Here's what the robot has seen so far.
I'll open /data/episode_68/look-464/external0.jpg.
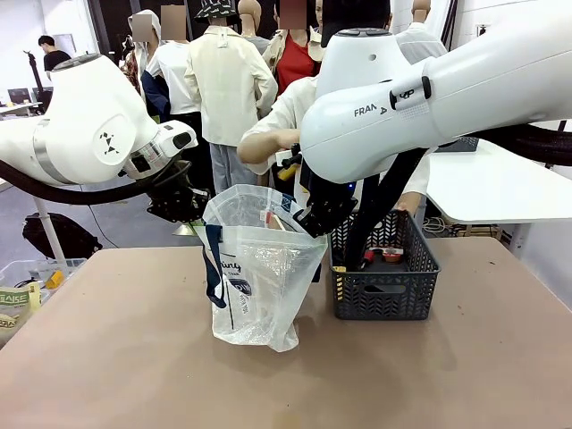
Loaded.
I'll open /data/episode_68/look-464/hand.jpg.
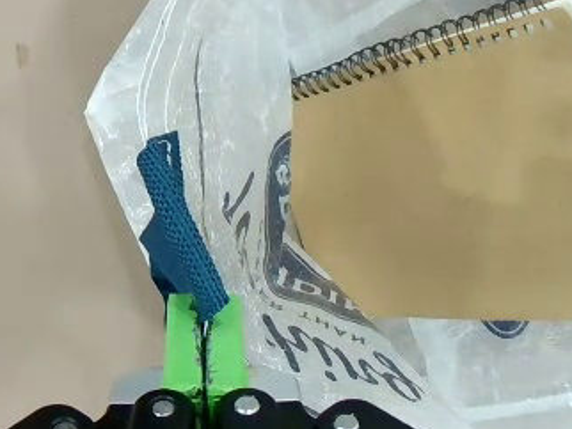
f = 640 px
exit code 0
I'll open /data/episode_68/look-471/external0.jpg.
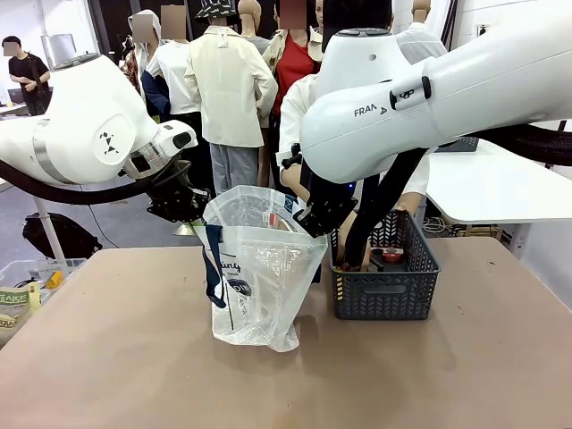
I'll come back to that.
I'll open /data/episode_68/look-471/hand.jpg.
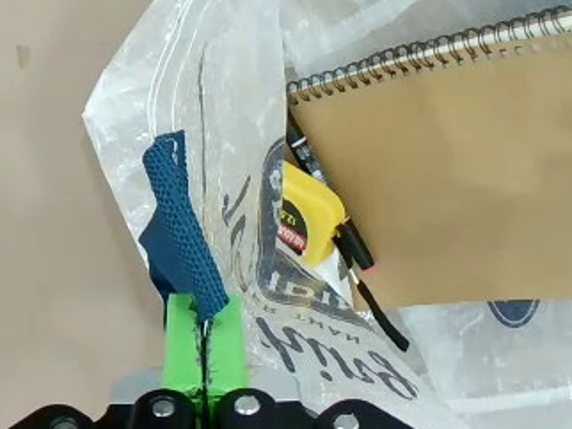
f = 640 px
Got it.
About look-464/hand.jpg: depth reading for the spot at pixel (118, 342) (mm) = 361
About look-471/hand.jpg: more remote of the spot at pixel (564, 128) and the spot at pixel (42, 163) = spot at pixel (42, 163)
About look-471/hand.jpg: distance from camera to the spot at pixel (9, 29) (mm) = 329
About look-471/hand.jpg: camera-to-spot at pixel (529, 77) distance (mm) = 243
